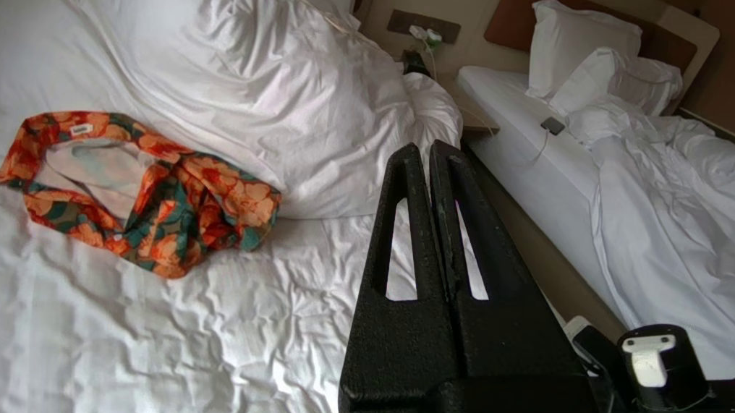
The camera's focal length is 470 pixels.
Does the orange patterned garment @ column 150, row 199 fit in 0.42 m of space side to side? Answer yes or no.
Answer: yes
